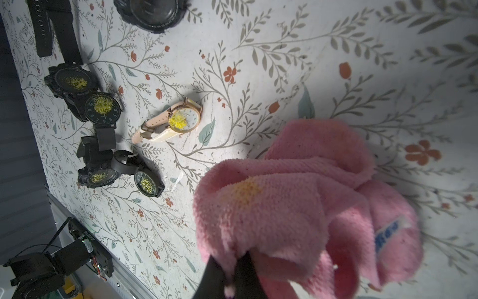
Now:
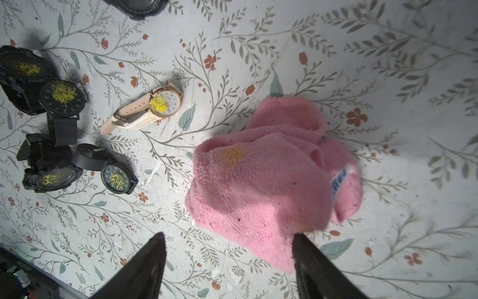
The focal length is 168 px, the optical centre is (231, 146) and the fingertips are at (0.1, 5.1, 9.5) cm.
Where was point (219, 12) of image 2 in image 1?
[240, 17]
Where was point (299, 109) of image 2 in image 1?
[335, 135]
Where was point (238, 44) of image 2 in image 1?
[261, 54]
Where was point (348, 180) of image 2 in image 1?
[400, 236]
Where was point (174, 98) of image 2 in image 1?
[193, 113]
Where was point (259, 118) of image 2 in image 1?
[283, 143]
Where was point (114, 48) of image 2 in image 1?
[141, 61]
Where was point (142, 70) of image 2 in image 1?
[165, 82]
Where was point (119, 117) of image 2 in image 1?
[147, 128]
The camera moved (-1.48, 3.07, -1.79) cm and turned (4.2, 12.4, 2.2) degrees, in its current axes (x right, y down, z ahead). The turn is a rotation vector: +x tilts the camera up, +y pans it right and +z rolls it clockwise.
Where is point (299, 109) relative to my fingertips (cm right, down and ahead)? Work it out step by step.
Same point in image 1: (335, 135)
Lens distortion: small
With the camera's turn undone = (335, 135) rotated by (-4.2, -12.4, -2.2) degrees = (290, 145)
Parallax in y = 145 − 109 = 36 px
Pixels from centre = 145 − 146 = -1 px
Depth = (focal length × move down − pixels from centre × move ahead) / parallax = (168 × 3.07 − (-1) × (-1.79)) / 36 = (515.76 − 1.79) / 36 = 513.97 / 36 = 14.3 cm
Right of the camera = (x − centre x) × depth / focal length = (299 − 231) × 14.3 / 168 = 5.8 cm
Down from the camera = (y − centre y) × depth / focal length = (109 − 146) × 14.3 / 168 = -3.1 cm
Offset = (right, down, depth) − fingertips = (5.8, -3.1, 14.3) − (0.1, 5.1, 9.5) = (5.7, -8.2, 4.8) cm
Between the fingers? no
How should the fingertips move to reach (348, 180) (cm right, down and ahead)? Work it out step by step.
Same point in image 1: (400, 236)
Lens distortion: small
With the camera's turn undone = (400, 236) rotated by (-4.2, -12.4, -2.2) degrees = (346, 230)
Parallax in y = 230 − 180 = 50 px
Pixels from centre = 230 − 146 = 84 px
Depth = (focal length × move down − pixels from centre × move ahead) / parallax = (168 × 3.07 − 84 × (-1.79)) / 50 = (515.76 − (-150.36)) / 50 = 666.12 / 50 = 13.3 cm
Right of the camera ≈ 9.3 cm
Down from the camera ≈ 2.5 cm
Offset = (right, down, depth) − fingertips = (9.3, 2.5, 13.3) − (0.1, 5.1, 9.5) = (9.2, -2.6, 3.8) cm
Between the fingers? no
